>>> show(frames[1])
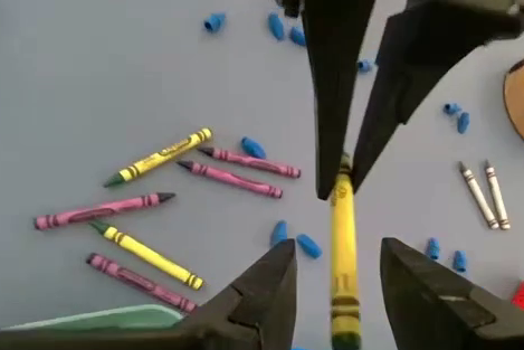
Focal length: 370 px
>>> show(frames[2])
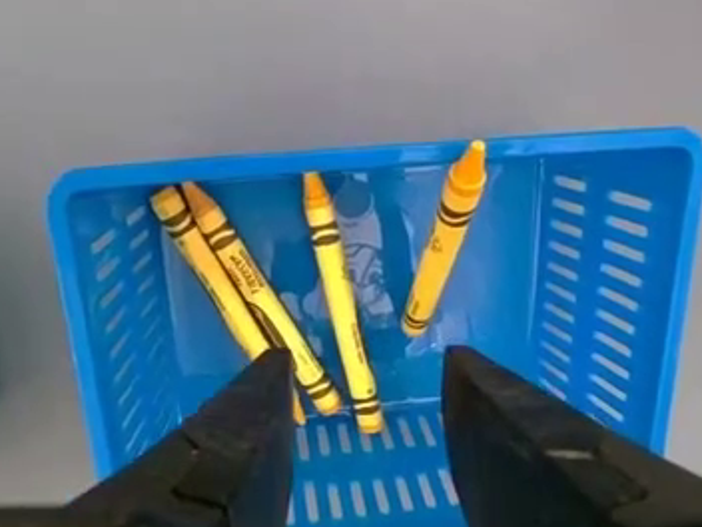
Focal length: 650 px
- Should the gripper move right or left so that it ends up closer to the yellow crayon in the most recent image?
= right
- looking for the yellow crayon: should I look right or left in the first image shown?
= right
